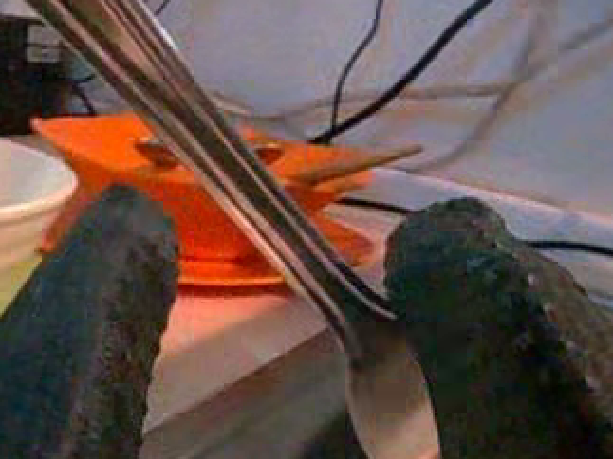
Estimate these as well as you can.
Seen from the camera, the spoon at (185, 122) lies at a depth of 0.097 m.
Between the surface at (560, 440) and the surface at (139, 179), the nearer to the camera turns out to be the surface at (560, 440).
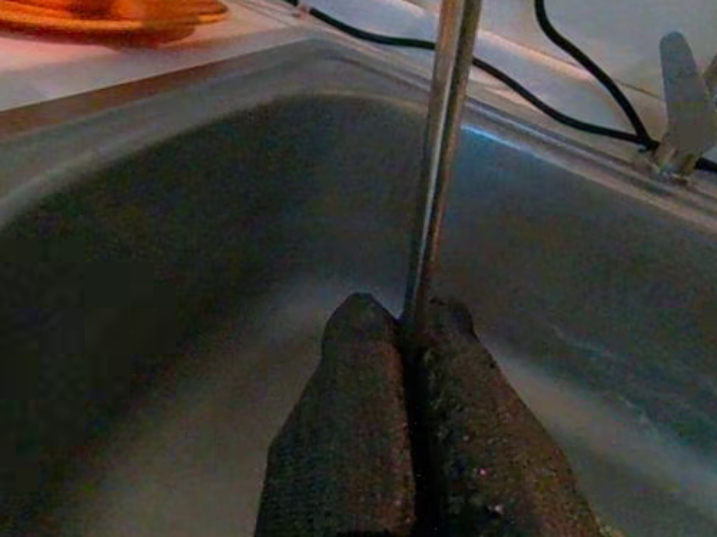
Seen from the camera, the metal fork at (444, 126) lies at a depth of 0.077 m.
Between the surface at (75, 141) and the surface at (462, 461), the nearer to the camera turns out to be the surface at (462, 461).
